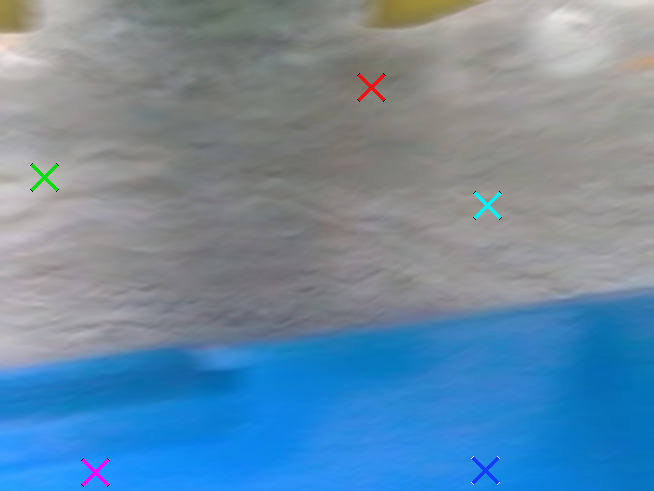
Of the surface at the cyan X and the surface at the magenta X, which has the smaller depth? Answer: surface at the magenta X
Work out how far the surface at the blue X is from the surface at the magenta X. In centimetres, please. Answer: 2.8
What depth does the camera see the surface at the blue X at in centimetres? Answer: 6.2
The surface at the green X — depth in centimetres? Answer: 11.7
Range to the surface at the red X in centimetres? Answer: 12.3
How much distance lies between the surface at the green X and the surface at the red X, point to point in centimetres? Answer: 4.8
